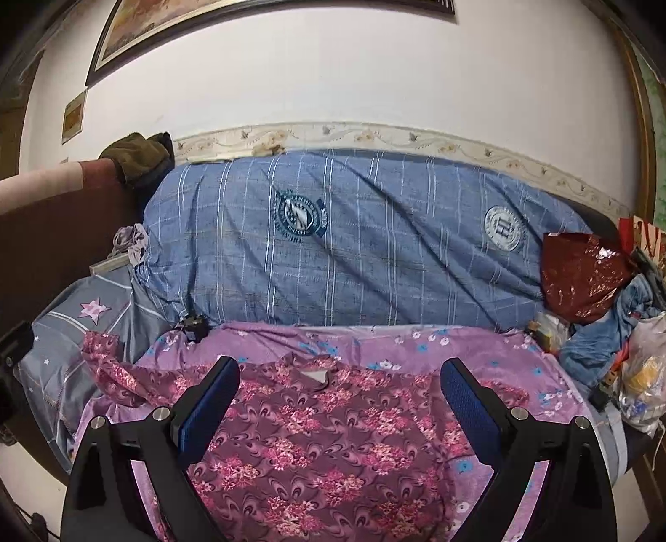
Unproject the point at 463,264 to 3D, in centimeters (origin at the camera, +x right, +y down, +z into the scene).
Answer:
(31.8, -2.0, 57.6)

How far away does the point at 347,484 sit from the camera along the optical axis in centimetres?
26.1

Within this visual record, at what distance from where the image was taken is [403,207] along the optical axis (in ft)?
1.93

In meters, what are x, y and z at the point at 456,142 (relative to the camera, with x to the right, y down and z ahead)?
(0.435, -0.466, 0.766)

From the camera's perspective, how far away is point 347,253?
602mm

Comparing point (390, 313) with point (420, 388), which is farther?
point (390, 313)

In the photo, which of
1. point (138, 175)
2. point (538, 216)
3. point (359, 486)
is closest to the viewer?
point (359, 486)

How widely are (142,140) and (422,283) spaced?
41.85 inches

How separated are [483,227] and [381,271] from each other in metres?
0.30

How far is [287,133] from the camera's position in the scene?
2.610 ft

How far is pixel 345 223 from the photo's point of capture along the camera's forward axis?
606 millimetres

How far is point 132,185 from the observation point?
0.66m

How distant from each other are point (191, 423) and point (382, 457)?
0.34 m

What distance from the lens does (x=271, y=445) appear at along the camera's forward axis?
0.31m

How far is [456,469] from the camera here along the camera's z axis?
26.2 cm

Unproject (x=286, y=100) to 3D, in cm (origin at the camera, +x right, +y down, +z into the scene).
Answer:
(-16.5, -60.2, 75.7)

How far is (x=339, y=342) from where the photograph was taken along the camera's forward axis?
57.6 centimetres

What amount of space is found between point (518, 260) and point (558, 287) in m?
0.15

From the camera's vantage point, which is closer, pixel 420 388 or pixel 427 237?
pixel 420 388

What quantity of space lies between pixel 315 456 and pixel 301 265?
0.42 metres

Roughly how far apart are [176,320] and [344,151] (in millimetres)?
682

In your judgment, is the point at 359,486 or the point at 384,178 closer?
the point at 359,486

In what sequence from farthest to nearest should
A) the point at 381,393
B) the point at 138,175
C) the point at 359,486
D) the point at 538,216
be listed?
the point at 138,175
the point at 538,216
the point at 381,393
the point at 359,486
